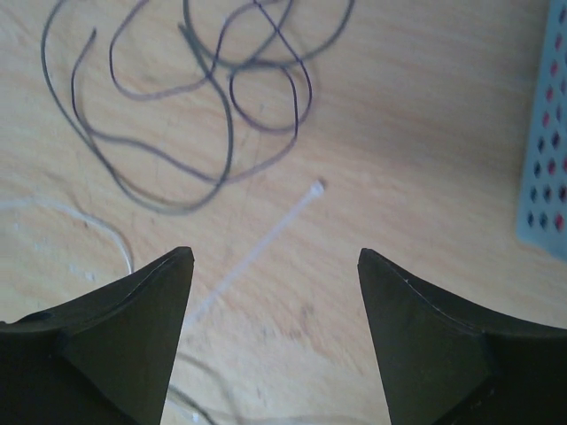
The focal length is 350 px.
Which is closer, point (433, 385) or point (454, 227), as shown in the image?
point (433, 385)

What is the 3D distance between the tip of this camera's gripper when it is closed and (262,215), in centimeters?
10.7

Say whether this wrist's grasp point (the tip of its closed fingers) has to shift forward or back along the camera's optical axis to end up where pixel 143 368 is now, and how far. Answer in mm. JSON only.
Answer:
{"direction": "back", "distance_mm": 50}

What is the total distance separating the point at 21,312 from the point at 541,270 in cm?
40.2

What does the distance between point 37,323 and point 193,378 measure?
0.228m

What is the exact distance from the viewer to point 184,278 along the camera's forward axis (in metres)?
0.136

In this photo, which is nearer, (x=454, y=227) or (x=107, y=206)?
(x=454, y=227)

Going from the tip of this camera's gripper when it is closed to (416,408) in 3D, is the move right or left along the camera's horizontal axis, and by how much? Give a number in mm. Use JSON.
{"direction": "right", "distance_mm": 38}

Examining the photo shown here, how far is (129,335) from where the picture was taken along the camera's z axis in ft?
0.296

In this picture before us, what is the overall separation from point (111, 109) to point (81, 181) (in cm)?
6.3

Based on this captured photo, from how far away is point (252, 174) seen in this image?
10.00 inches

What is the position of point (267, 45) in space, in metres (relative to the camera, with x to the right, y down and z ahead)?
(-0.013, -0.121, 0.248)

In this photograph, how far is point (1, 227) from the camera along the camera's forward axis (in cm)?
29.4

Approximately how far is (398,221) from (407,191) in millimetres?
21

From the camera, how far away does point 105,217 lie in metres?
0.277

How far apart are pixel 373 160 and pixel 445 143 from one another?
4.8cm

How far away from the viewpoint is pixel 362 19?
0.236 metres

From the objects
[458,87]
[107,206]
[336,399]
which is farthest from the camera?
[107,206]

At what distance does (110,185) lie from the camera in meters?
0.275

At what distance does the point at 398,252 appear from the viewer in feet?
0.784

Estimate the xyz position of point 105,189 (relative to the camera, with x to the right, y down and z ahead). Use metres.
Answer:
(-0.143, -0.020, 0.275)

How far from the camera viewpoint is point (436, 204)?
0.233 meters

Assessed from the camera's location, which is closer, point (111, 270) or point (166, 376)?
point (166, 376)

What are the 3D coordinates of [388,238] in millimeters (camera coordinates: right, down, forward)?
(71, 16, 240)

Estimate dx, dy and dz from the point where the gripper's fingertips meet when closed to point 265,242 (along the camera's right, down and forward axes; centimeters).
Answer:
(-0.9, 0.2, 10.6)

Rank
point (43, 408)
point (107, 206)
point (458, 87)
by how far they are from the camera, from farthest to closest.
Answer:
point (107, 206), point (458, 87), point (43, 408)

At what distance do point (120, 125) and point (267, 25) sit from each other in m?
0.136
